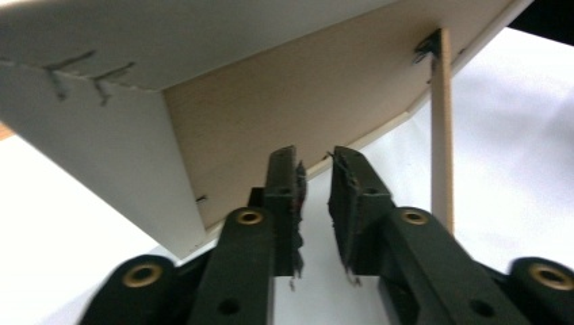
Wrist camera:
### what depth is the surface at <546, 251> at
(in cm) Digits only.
20.7

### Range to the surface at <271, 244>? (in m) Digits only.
0.062

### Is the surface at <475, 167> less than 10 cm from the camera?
No

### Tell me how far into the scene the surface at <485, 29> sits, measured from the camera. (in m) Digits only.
0.193

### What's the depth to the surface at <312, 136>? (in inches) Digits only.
7.1

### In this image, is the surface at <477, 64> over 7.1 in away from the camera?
Yes

